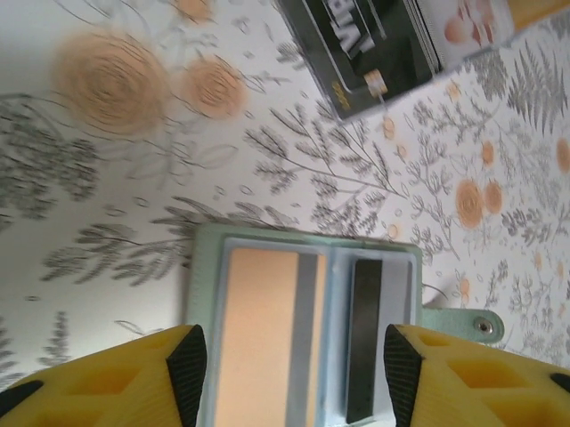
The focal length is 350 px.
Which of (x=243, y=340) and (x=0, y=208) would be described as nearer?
(x=0, y=208)

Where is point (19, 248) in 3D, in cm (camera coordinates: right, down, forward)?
(-9.1, 1.2, 11.7)

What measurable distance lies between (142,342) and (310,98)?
15.3cm

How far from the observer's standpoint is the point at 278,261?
163mm

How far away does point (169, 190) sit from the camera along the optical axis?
146 millimetres

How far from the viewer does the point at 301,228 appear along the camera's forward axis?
18.3cm

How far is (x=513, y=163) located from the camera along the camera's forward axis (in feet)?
1.06

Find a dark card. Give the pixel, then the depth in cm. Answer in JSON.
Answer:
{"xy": [363, 342], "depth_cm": 18.7}

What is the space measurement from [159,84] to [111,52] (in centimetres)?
2.0

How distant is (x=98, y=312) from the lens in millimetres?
129

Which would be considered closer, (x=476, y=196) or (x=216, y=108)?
(x=216, y=108)

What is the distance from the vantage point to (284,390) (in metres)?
0.16

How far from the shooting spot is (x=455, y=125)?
0.27 meters

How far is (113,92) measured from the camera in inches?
5.32

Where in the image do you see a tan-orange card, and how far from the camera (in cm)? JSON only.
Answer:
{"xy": [258, 338], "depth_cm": 15.5}

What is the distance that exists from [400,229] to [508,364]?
0.17 meters

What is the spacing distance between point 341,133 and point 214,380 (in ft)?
0.47

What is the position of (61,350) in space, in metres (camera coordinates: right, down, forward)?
(-0.081, 0.048, 0.122)

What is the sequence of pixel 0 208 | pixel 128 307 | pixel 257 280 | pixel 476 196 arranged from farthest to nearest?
pixel 476 196, pixel 257 280, pixel 128 307, pixel 0 208
